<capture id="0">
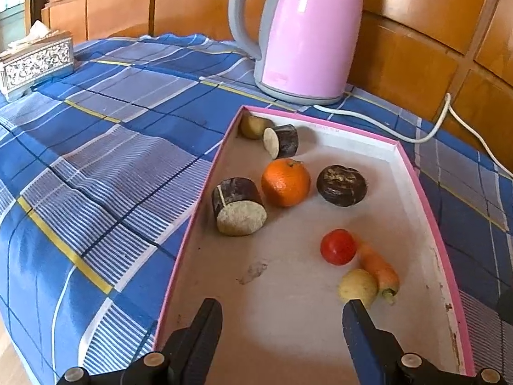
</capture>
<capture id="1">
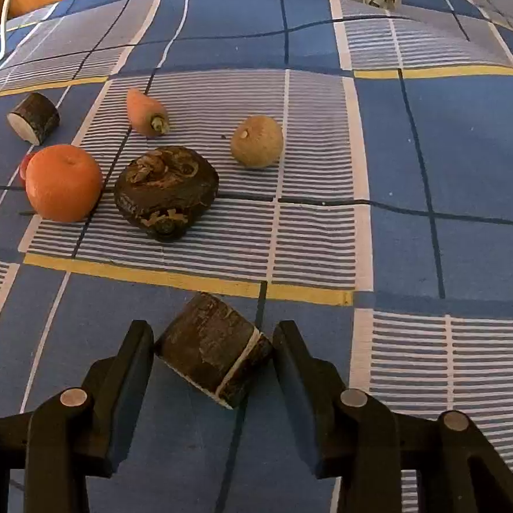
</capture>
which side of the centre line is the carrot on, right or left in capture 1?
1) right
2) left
2)
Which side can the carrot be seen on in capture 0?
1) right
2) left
1)
